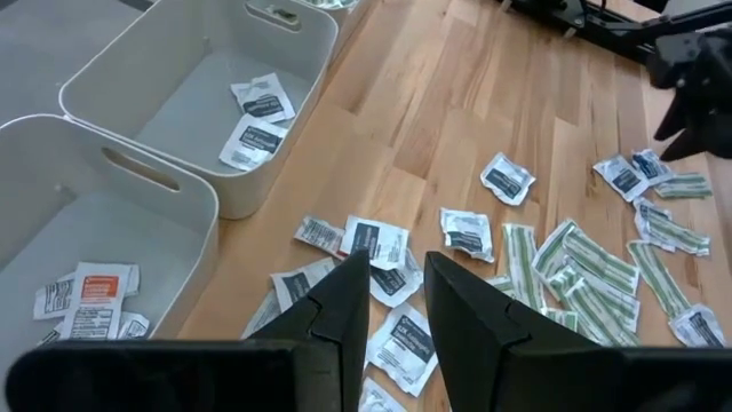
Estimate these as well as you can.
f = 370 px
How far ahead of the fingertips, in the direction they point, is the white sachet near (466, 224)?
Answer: 9.1 in.
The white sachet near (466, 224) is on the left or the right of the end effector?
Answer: Right.
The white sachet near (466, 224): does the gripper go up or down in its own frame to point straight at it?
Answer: Down.
